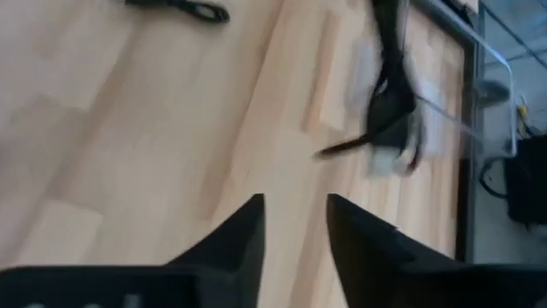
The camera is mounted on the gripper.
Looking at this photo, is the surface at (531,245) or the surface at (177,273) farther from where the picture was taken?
The surface at (531,245)
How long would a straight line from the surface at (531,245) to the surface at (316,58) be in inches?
Approximately 108.1 inches
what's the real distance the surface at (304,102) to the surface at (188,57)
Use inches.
Approximately 5.9 inches
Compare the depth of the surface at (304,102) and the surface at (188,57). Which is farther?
The surface at (304,102)
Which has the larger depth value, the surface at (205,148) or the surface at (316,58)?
The surface at (316,58)
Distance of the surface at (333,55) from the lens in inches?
Approximately 16.2 inches
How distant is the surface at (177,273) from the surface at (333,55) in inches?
Approximately 16.5 inches
